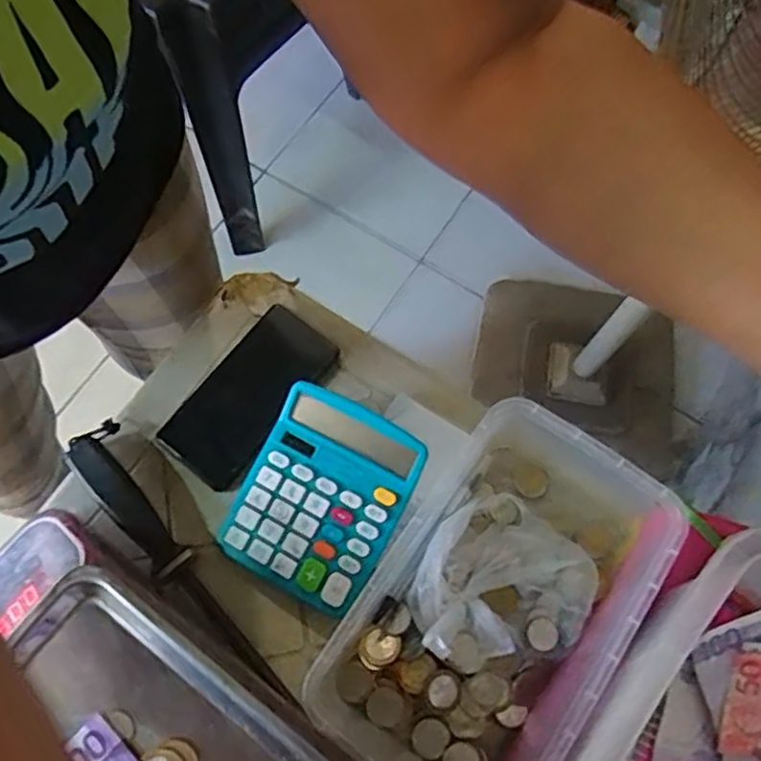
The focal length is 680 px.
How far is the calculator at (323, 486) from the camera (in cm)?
51.0
